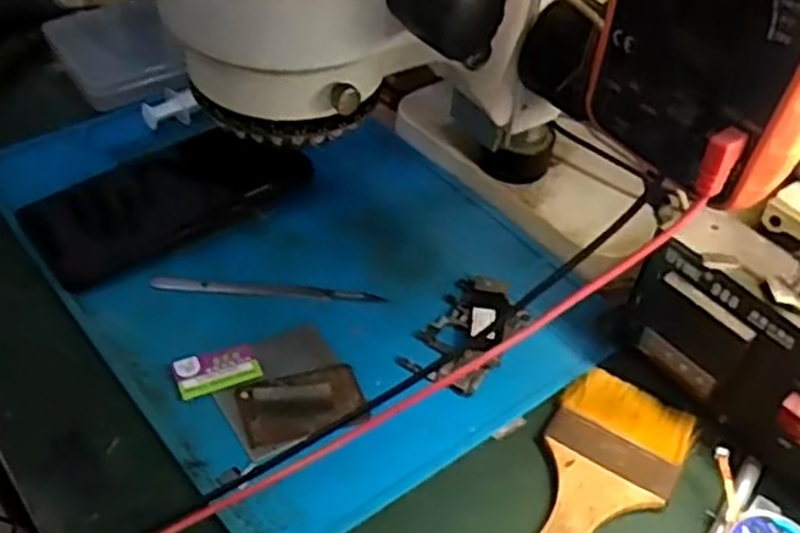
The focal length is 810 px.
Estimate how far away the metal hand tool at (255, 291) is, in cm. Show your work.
Edges: (150, 283), (385, 298)
Actual span across the view ≈ 13.3 cm
Apparent span = sqrt((385 - 150)^2 + (298 - 283)^2) = 235 px
Depth = focal length * actual span / apparent span = 810 * 13.3 / 235 = 45.8 cm
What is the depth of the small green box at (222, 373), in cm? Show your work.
Edges: (175, 383), (257, 360)
Actual span across the view ≈ 4.3 cm
Apparent span = sqrt((257 - 175)^2 + (383 - 360)^2) = 85 px
Depth = focal length * actual span / apparent span = 810 * 4.3 / 85 = 41.0 cm
